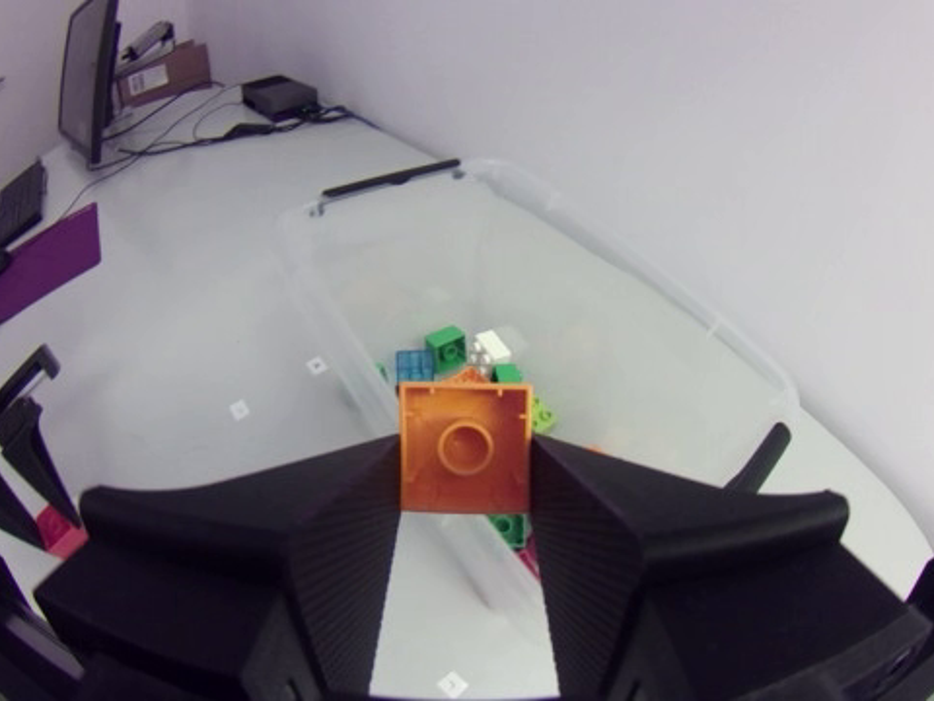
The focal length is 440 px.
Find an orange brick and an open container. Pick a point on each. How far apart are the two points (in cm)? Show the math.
Orange brick: pixel (466, 444), depth: about 10.2 cm
Open container: pixel (645, 273), depth: about 25.9 cm
Difference in the image plane: about 12.5 cm
Depth difference = 25.9 - 10.2 = 15.7 cm
Distance = sqrt(difference in the image plane^2 + depth difference^2) = sqrt(12.5^2 + 15.7^2) = 20.1 cm
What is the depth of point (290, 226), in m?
0.253
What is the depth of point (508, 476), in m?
0.101
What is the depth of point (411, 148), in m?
0.749
